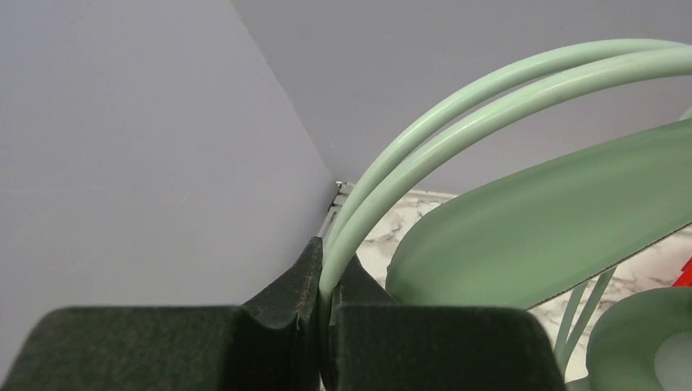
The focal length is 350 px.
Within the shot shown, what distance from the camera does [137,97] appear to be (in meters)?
0.397

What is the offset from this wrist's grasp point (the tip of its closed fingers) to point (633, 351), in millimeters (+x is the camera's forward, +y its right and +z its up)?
(13, 139, -52)

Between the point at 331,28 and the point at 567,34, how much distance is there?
0.895ft

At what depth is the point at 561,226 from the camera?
8.8 centimetres

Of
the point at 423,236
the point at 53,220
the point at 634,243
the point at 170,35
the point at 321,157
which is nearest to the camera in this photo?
the point at 634,243

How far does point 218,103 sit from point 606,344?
0.490 m

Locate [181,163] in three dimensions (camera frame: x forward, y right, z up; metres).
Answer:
(0.454, -0.217, 0.047)

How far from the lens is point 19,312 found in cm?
33.1

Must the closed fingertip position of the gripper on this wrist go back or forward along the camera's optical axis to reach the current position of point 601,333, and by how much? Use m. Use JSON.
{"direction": "forward", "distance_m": 0.023}

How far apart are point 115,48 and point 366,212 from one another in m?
0.415

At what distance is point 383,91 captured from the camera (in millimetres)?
515

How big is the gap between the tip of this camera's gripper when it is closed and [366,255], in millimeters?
476

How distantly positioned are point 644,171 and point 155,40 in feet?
1.550

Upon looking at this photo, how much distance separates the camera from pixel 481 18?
0.372 metres

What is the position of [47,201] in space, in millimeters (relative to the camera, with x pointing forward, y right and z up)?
(338, -292, -2)

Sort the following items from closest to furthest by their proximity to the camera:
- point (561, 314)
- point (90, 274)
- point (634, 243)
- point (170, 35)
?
1. point (634, 243)
2. point (90, 274)
3. point (170, 35)
4. point (561, 314)

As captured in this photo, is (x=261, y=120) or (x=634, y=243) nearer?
(x=634, y=243)

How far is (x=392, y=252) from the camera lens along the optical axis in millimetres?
606

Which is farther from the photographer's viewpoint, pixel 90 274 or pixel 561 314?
pixel 561 314

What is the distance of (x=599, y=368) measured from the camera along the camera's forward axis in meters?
0.163

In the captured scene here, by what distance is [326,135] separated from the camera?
0.655 metres

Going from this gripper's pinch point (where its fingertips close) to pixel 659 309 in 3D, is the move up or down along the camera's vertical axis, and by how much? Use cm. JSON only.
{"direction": "down", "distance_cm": 3.5}

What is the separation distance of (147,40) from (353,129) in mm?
325

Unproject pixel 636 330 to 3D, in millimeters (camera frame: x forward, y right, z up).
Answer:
(168, 138, -63)

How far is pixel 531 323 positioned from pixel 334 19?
0.482 metres

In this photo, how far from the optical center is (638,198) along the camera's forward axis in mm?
84
